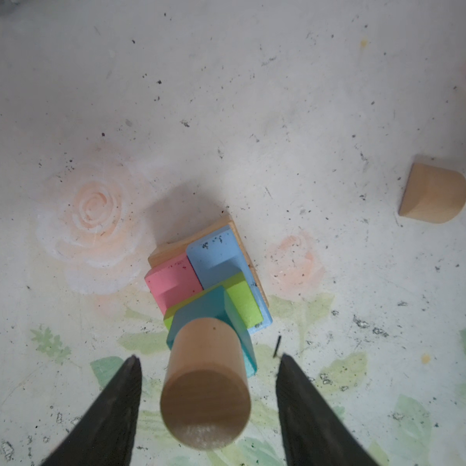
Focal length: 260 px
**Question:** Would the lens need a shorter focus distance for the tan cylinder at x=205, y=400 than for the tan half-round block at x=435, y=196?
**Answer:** yes

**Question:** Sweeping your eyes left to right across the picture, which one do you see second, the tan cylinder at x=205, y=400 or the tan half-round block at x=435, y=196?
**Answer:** the tan half-round block

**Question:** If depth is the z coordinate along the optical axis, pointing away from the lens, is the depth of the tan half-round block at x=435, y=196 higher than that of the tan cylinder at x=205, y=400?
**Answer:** yes

